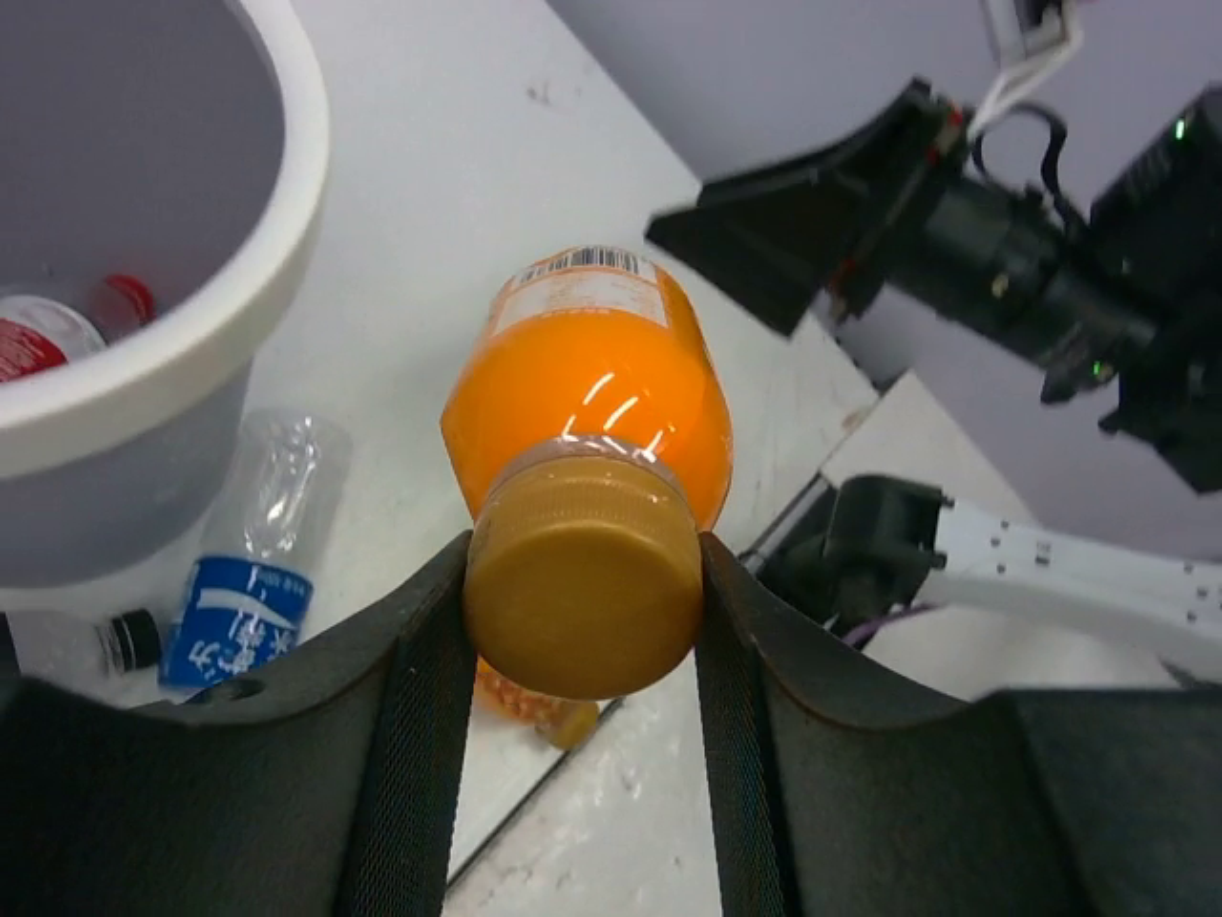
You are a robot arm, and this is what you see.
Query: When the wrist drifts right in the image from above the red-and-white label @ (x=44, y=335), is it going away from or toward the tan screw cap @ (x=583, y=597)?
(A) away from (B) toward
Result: (B) toward
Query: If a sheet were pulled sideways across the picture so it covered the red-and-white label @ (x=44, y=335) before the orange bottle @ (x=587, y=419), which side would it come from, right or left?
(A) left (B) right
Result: (A) left
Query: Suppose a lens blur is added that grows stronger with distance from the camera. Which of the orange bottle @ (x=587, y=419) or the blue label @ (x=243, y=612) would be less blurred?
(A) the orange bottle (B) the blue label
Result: (A) the orange bottle
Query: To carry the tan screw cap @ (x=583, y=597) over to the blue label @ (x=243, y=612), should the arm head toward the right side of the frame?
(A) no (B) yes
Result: (A) no
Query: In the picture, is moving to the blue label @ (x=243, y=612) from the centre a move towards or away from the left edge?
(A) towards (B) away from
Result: (A) towards
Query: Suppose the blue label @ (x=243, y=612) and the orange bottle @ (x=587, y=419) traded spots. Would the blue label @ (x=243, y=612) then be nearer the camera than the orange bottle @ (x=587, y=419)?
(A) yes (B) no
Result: (A) yes
